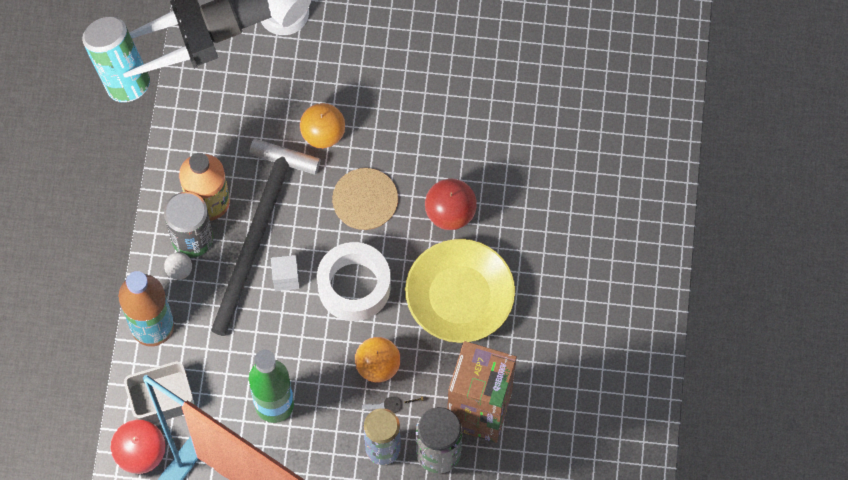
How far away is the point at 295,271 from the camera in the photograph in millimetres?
3493

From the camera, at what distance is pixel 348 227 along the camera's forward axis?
3575 mm

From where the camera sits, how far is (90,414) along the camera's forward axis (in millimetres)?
4247

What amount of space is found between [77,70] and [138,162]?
0.768 ft

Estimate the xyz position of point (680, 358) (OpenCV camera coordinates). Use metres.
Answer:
(0.395, 0.182, 3.502)

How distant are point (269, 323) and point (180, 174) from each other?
26.8 cm

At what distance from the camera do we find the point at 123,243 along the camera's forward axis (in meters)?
4.364

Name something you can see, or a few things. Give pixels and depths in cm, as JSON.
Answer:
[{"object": "bottle", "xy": [206, 182], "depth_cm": 345.9}, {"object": "box", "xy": [481, 390], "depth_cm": 327.0}]

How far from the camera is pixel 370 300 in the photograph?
3.483 metres

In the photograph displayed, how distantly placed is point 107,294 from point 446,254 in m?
1.014

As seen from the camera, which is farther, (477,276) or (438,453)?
(477,276)

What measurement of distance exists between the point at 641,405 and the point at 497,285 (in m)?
0.290

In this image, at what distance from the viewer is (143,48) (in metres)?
4.506

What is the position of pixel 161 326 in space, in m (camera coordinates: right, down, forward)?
(-0.397, 0.131, 3.441)

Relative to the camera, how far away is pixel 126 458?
337.8cm

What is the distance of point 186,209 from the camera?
3454 millimetres

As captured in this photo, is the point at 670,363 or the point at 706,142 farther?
the point at 706,142

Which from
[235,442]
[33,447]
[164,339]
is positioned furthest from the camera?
[33,447]
